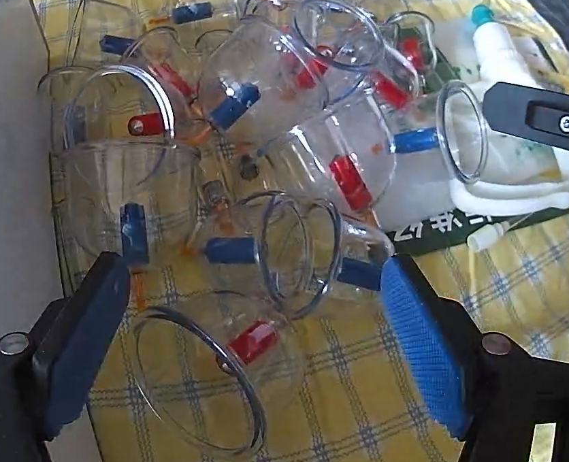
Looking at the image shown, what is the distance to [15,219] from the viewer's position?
0.511ft

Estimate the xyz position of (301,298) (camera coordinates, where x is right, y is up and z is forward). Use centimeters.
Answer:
(0.9, -3.3, 20.2)

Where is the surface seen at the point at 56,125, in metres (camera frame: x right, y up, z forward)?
(-0.143, 0.062, 0.230)

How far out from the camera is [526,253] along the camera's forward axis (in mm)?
236

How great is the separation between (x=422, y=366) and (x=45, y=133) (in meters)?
0.240

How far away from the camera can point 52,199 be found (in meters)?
0.212

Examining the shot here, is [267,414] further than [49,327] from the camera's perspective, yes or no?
Yes

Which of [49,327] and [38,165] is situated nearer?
[49,327]

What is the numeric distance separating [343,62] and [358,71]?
0.011 metres

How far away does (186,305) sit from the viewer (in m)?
0.197

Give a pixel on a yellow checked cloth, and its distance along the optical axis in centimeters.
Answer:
(325, 461), 17.7 centimeters

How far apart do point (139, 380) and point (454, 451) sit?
0.523 feet

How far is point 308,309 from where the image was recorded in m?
0.201

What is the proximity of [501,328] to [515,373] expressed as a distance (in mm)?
168

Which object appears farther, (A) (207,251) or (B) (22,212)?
(A) (207,251)

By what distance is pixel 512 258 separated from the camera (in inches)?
9.18

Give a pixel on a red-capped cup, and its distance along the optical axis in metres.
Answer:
[216,360], 0.189 metres

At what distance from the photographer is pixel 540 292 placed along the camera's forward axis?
0.741ft

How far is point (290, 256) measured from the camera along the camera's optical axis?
208mm
